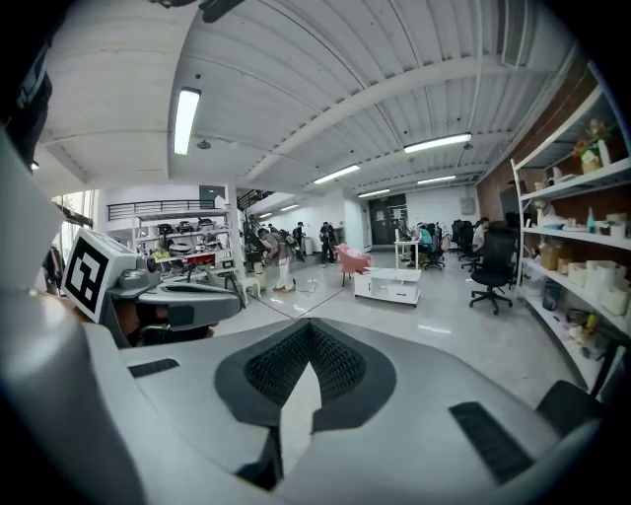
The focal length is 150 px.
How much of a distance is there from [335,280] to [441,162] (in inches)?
180.25

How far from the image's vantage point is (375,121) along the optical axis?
6.354ft

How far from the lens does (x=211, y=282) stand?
2.079 meters

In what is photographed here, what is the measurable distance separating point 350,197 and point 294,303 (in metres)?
4.547

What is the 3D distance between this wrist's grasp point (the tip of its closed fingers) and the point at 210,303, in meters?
0.089

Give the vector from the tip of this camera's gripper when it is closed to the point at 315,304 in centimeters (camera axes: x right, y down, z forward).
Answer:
(5.1, 91.4, 228.1)

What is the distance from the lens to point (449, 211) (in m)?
4.259

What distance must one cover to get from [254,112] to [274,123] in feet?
1.244

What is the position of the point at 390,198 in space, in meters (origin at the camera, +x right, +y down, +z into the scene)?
(3.180, -1.937, 5.455)

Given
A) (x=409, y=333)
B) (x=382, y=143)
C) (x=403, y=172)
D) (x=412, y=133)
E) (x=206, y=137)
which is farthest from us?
(x=403, y=172)

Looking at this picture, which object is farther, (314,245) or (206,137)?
(314,245)

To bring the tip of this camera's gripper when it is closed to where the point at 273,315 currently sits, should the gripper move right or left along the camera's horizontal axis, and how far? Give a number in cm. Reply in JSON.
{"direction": "left", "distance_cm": 58.9}

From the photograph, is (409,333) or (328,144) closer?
(409,333)

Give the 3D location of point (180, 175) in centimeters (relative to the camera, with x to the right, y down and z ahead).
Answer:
(-297.2, -161.8, 250.8)

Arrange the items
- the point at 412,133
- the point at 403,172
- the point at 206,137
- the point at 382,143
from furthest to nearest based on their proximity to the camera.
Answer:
the point at 403,172, the point at 382,143, the point at 412,133, the point at 206,137

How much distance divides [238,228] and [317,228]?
10.365ft

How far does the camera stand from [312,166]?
141.09 inches

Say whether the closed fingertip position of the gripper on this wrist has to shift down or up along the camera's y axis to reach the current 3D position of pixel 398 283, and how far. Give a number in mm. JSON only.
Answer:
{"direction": "down", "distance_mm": 485}

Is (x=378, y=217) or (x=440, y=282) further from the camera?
(x=378, y=217)

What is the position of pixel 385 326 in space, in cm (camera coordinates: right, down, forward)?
(87.9, 96.1, 154.1)

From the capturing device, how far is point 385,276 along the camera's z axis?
2.071m

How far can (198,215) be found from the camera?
8.895 feet

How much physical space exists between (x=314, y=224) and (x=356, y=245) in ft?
6.131

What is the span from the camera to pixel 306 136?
2.073 meters

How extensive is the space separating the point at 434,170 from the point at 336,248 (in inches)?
173.22

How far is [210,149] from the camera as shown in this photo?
2.144 m

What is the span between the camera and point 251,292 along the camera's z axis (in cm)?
309.9
